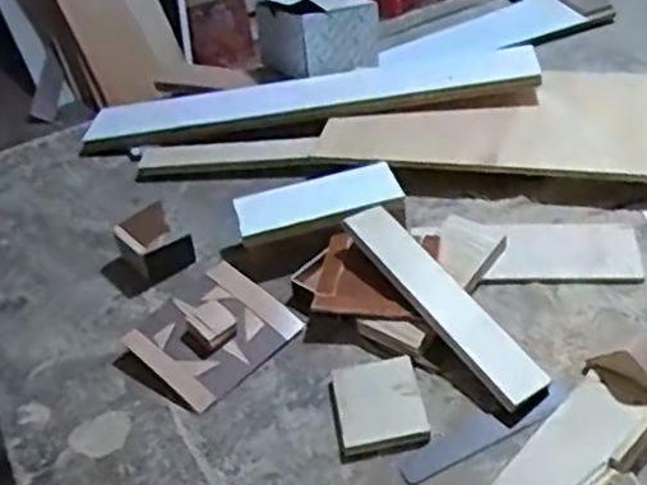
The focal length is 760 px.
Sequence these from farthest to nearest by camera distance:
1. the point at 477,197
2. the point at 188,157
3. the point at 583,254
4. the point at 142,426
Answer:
1. the point at 188,157
2. the point at 477,197
3. the point at 583,254
4. the point at 142,426

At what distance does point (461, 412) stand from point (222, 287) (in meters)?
0.257

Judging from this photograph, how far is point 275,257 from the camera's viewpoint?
76.4cm

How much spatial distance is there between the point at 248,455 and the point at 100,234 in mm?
333

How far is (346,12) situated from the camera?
3.143 ft

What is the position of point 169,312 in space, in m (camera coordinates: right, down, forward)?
(-0.141, 0.063, 0.723)

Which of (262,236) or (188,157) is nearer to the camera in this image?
(262,236)

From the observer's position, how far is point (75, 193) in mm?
916

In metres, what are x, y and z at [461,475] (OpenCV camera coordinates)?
(0.106, 0.177, 0.586)

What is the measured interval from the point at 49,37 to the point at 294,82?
1726 mm

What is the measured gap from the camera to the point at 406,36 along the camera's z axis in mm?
1120

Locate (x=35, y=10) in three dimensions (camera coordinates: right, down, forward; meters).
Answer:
(-0.835, -0.676, 2.263)

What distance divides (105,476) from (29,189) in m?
0.436

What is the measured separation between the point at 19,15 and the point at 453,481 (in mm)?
2093

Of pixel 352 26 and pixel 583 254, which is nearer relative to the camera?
pixel 583 254

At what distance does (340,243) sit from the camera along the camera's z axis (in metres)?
0.749

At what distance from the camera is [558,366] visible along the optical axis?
64.0 centimetres

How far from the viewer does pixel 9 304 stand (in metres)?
0.809

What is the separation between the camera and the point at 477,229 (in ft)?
2.507

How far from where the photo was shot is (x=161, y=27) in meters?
2.360

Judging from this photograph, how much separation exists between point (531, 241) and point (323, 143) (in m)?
0.264

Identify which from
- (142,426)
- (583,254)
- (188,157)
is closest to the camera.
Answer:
(142,426)

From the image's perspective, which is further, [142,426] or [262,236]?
[262,236]
